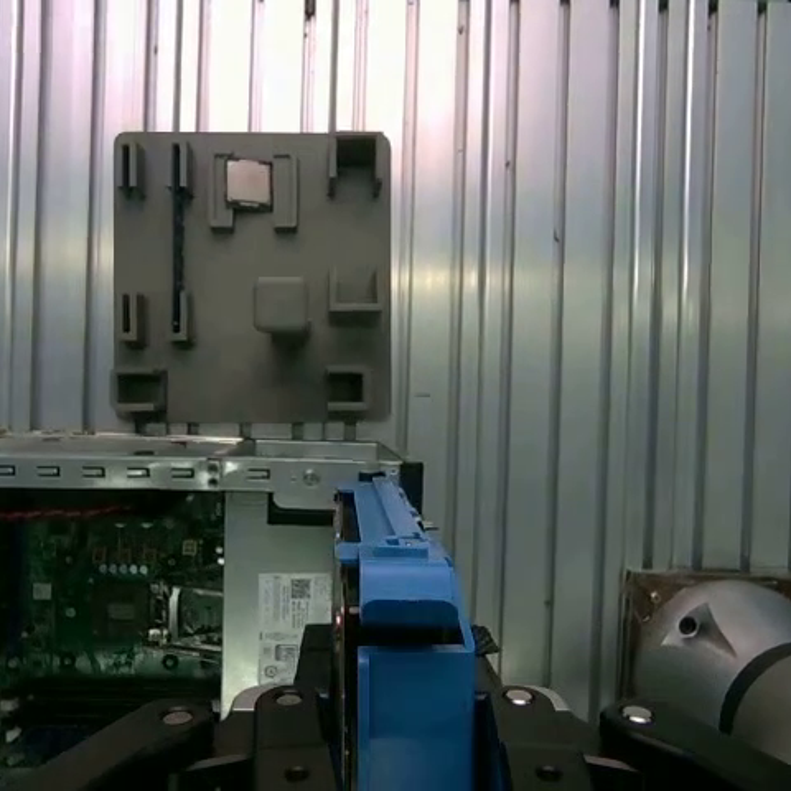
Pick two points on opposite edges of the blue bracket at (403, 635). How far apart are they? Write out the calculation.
True span: about 2.1 cm
Endpoints: (360, 639), (469, 629)
Span in the image = sqrt((469 - 360)^2 + (639 - 629)^2) = 109 px
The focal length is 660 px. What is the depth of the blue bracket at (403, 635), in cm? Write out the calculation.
Depth = focal length * true span / span in the image = 660 * 2.1 / 109 = 12.7 cm
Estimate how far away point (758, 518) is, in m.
0.515
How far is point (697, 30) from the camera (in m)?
0.513
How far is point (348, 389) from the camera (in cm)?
47.5
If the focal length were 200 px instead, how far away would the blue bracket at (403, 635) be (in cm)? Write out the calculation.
Depth = focal length * true span / span in the image = 200 * 2.1 / 109 = 3.9 cm
